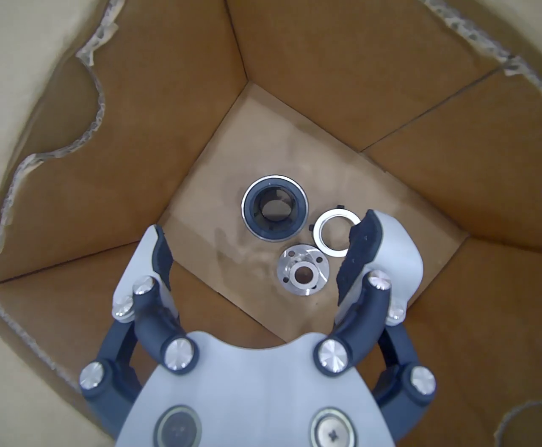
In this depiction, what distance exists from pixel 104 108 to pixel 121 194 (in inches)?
2.81

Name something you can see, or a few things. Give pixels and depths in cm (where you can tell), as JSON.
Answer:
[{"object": "thin flat ring", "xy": [328, 231]}, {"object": "shiny flange", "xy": [304, 271], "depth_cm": 20.7}, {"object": "dark bearing", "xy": [275, 209]}]

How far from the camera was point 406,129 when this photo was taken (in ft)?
0.429

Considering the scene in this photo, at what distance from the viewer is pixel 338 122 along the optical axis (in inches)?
7.16

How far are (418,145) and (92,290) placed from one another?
261mm

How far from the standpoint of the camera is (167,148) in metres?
0.171

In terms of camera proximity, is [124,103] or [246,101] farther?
[246,101]

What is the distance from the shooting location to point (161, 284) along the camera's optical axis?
87mm

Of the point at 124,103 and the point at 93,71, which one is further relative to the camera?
the point at 124,103

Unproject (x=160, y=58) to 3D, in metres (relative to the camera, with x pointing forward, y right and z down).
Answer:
(0.112, -0.059, -0.092)

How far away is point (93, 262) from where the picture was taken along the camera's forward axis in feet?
0.543

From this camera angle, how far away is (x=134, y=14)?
0.085 metres

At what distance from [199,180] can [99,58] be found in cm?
14.8

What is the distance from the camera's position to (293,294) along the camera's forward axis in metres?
0.229

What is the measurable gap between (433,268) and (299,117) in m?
0.221

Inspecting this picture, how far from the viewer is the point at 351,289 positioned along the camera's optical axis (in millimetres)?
80

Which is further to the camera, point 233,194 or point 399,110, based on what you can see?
point 233,194

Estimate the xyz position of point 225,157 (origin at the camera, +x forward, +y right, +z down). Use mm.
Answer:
(225, -41, -65)
